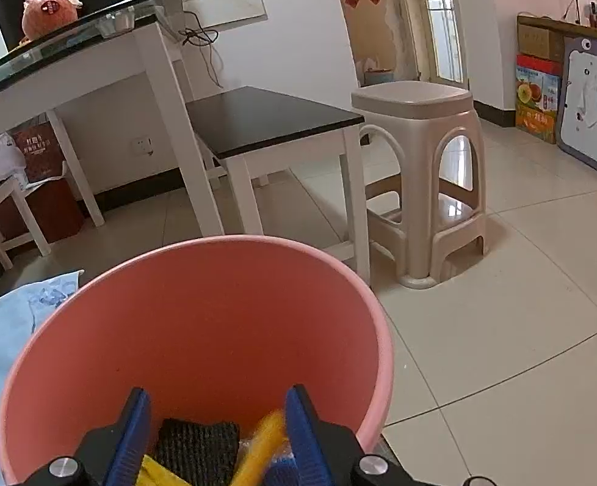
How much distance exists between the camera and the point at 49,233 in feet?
5.02

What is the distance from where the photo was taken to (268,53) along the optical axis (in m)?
1.63

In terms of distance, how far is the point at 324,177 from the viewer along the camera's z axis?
1.66 m

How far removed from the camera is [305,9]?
61.61 inches

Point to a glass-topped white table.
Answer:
[28, 82]

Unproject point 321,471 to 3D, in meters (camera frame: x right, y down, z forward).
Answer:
(0.007, 0.052, 0.076)

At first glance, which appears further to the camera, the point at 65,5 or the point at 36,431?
the point at 65,5

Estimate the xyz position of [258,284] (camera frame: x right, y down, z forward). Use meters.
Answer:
(-0.028, 0.029, 0.262)

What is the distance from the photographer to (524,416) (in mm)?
602

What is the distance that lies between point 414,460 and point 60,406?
1.974 feet

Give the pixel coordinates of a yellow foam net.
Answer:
[248, 464]

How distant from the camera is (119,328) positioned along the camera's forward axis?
0.818 feet

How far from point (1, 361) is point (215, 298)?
0.617 ft

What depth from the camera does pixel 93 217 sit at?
159.2 cm

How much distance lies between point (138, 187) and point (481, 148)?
1535 mm

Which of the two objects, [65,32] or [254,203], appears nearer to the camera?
[65,32]

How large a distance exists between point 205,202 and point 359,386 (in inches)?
21.00

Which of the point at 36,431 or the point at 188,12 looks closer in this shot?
the point at 36,431

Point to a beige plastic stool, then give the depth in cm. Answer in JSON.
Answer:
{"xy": [419, 180], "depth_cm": 84.1}

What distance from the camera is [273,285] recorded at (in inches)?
10.16

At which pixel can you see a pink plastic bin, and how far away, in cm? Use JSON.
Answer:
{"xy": [206, 327], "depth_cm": 27.7}
